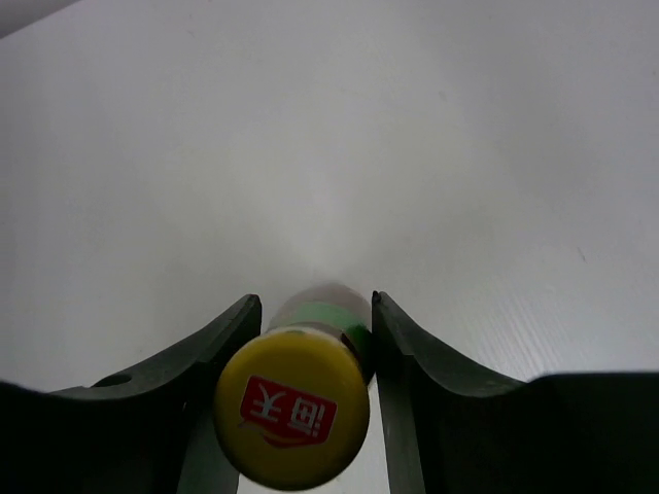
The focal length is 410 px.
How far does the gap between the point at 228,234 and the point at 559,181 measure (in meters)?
0.241

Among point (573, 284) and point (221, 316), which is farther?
point (573, 284)

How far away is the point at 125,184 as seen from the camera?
33.0cm

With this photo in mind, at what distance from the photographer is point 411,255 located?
28.5 cm

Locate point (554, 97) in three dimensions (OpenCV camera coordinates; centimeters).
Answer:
(16.3, -11.2, 29.5)

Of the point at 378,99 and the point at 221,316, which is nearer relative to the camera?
the point at 221,316

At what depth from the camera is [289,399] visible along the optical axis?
8.8 cm

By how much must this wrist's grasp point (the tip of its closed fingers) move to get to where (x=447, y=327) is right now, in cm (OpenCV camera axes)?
(8.3, 3.3, 12.2)

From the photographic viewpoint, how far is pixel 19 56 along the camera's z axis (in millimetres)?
378

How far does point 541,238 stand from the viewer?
0.275 m

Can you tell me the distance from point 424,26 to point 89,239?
31.9 cm

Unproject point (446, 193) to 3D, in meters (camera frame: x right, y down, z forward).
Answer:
(0.082, -0.040, 0.291)

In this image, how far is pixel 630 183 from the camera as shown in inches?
10.81

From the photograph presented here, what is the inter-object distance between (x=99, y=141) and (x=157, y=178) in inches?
2.71

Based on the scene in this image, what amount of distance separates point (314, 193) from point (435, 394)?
0.832ft

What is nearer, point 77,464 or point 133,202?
point 77,464

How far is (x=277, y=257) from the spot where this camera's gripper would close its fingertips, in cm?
15.4

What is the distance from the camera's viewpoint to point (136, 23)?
1.202 ft

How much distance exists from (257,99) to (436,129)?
14.4 centimetres

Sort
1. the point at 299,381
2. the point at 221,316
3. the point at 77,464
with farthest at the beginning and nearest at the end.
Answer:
the point at 221,316 > the point at 299,381 > the point at 77,464

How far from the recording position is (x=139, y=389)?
0.221 feet

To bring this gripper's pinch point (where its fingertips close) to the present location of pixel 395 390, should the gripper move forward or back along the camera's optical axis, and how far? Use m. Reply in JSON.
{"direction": "back", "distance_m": 0.053}

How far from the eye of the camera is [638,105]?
0.936ft

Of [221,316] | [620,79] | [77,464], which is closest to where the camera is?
[77,464]

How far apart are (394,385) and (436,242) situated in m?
0.201

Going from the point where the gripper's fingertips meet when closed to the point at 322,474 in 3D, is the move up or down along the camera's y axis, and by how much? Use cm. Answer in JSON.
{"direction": "down", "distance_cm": 3.0}

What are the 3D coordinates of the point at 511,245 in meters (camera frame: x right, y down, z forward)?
(0.123, -0.003, 0.277)
